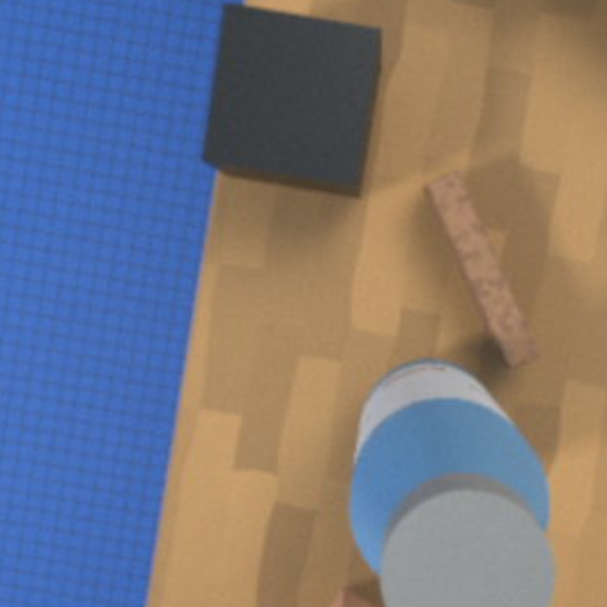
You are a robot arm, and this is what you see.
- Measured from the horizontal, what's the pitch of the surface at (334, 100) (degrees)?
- 0°
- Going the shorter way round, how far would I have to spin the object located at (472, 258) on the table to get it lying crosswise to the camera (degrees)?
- 65°
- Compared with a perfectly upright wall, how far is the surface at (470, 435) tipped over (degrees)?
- 18°
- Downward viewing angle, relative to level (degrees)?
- 84°
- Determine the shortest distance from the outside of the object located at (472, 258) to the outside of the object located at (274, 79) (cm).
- 2 cm
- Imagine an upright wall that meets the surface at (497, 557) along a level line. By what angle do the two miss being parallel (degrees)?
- 90°
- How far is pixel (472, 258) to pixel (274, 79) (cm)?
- 8 cm
